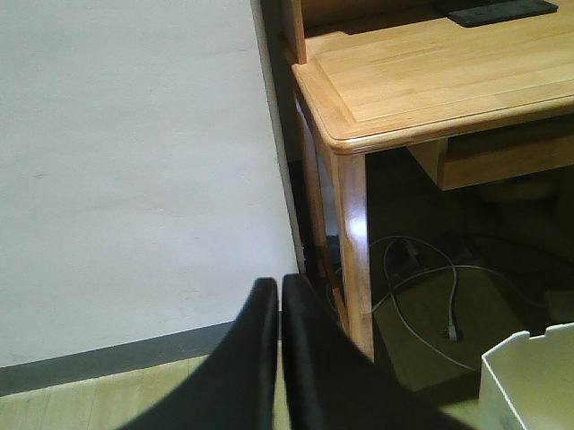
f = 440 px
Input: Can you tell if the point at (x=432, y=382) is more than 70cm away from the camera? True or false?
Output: True.
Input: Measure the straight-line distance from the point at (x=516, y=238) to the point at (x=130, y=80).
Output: 123.1cm.
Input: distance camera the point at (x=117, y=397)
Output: 113.5cm.
